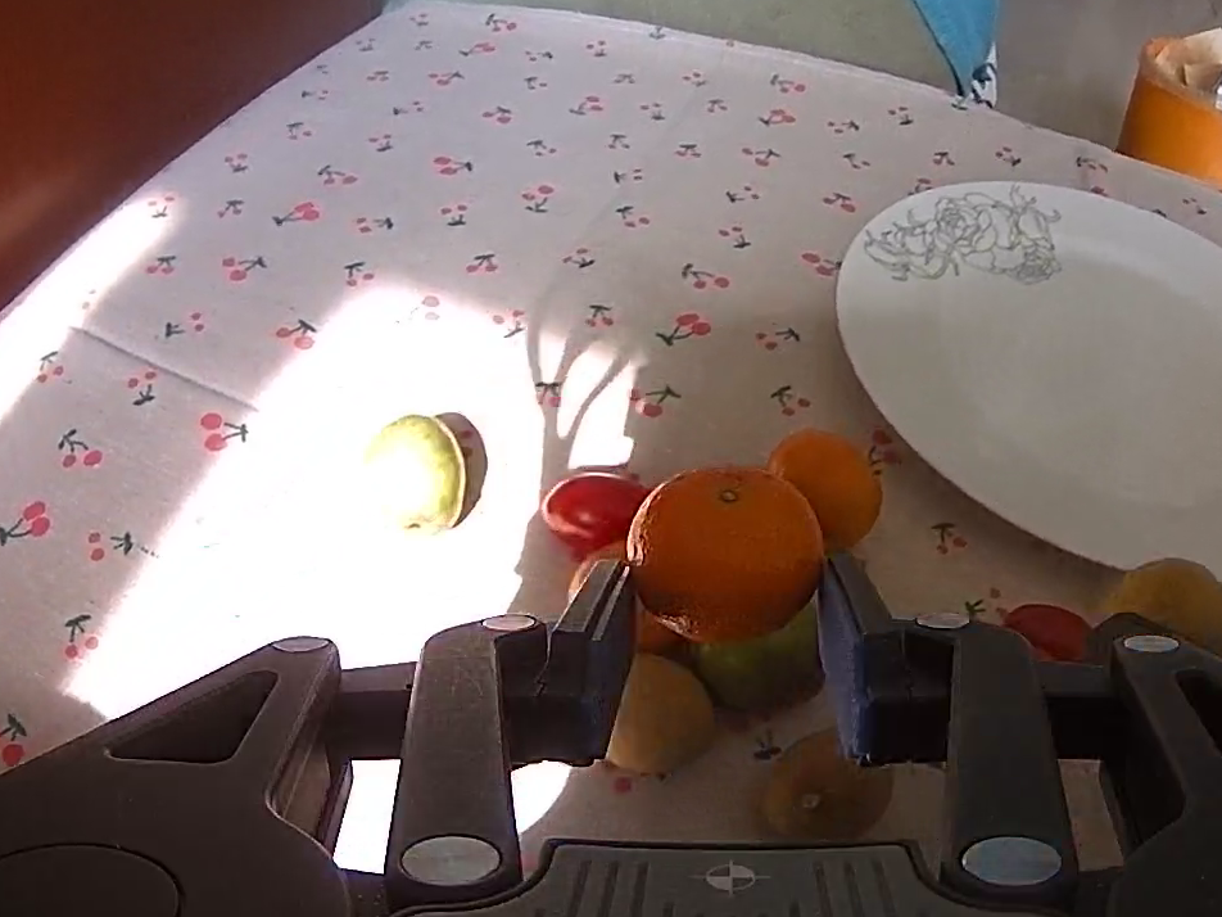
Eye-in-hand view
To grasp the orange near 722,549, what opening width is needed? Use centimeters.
I'd estimate 3.0 centimeters.
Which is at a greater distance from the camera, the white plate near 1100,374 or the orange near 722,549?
The white plate lies farther out.
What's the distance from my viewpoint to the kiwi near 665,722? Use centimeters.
I'd estimate 19.9 centimeters.
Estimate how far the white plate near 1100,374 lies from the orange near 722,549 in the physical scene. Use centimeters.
I get 22.7 centimeters.
